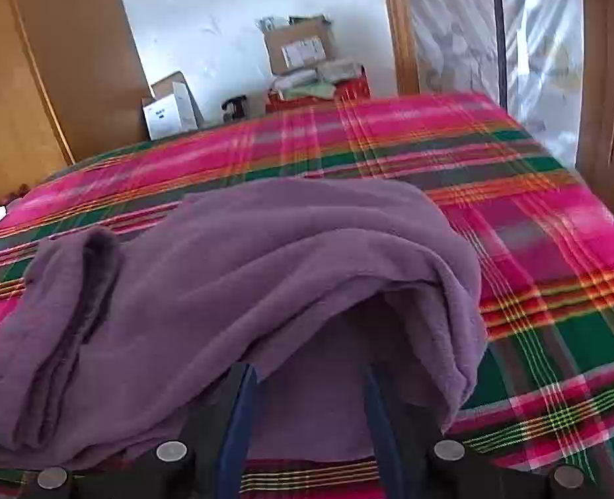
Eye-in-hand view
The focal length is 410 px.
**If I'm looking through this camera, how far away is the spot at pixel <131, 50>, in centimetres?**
131.0 cm

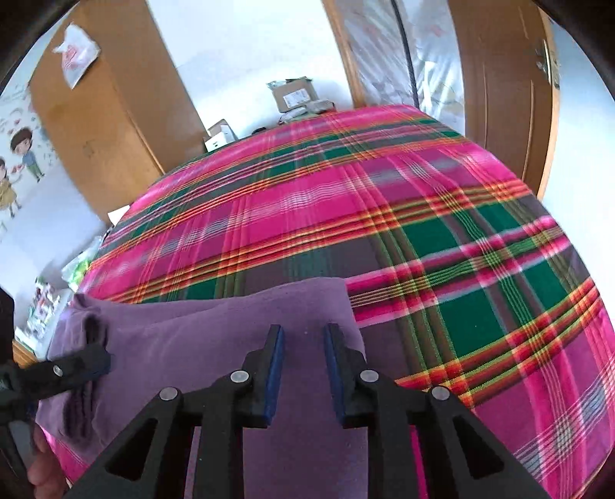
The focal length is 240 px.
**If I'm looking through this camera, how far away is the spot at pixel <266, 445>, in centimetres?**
9.4 cm

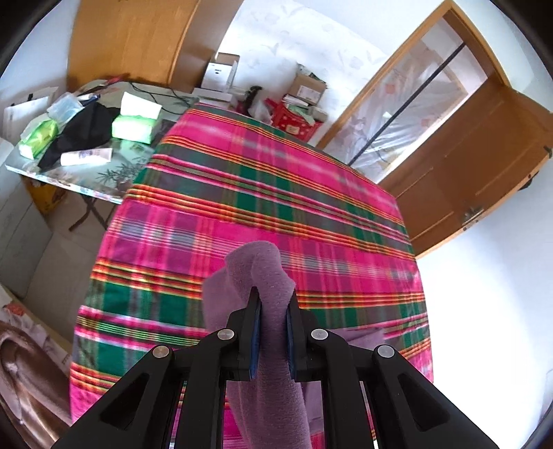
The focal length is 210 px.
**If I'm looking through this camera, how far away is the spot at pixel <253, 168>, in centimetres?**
41.8 cm

